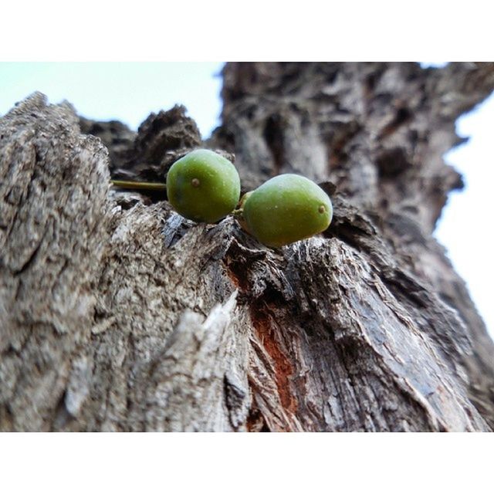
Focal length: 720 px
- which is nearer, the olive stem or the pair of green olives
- The pair of green olives
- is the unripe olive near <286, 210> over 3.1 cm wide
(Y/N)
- N
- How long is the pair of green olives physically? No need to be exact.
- 4 cm
